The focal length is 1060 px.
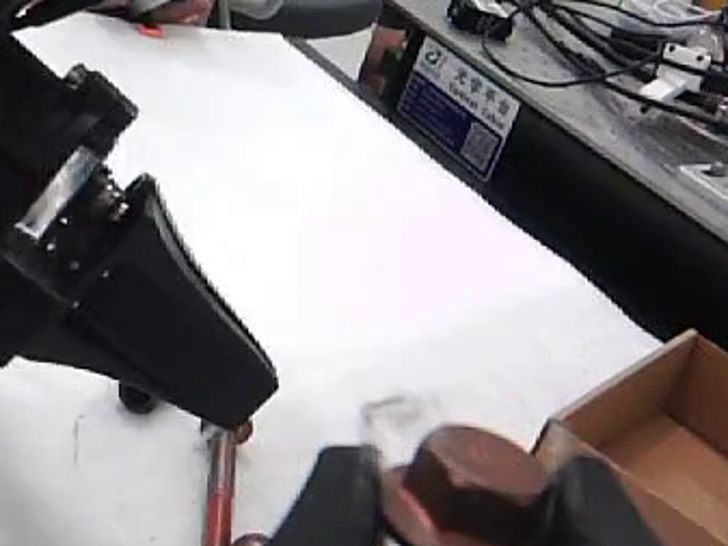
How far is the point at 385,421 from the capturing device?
18.13 inches

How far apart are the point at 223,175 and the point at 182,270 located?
1.029ft

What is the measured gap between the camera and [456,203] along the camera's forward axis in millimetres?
678

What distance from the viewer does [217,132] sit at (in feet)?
2.154

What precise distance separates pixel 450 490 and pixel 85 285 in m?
0.209

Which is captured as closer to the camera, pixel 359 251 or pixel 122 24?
pixel 359 251

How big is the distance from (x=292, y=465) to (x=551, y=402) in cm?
15.4

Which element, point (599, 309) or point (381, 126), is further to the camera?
point (381, 126)

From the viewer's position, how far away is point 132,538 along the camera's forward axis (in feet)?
1.194

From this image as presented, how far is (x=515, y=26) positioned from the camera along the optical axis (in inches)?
33.87

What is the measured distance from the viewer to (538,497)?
103mm

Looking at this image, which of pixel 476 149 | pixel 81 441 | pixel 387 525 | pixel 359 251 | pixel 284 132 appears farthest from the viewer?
pixel 476 149

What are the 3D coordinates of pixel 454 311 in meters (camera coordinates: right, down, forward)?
(0.049, 0.021, 0.560)

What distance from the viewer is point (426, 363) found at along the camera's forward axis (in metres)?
0.510

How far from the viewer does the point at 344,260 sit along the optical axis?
572 millimetres

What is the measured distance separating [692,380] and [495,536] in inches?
17.50

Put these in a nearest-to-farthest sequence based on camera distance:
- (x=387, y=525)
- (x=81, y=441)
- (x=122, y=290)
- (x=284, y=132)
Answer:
1. (x=387, y=525)
2. (x=122, y=290)
3. (x=81, y=441)
4. (x=284, y=132)

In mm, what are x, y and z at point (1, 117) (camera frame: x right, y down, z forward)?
(-93, -40, 282)

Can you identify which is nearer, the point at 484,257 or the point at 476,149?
the point at 484,257

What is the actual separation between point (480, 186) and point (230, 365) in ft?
1.537

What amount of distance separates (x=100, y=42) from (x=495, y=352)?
0.359 meters

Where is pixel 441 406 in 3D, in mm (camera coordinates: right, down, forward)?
(36, 62, 483)

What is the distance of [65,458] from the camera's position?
388 millimetres
